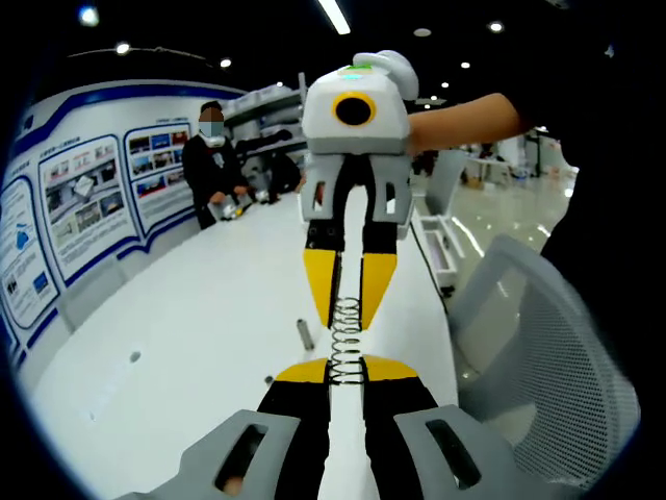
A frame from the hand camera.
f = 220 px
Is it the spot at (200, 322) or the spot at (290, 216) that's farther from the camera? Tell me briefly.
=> The spot at (290, 216) is the more distant one.
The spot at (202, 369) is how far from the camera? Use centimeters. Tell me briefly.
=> Looks like 28.5 cm.
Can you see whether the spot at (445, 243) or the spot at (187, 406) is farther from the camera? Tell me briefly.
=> The spot at (445, 243) lies farther out.
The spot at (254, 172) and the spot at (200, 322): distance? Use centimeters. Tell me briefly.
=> Somewhere around 241.4 cm.
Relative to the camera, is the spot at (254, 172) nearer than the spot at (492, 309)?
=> No
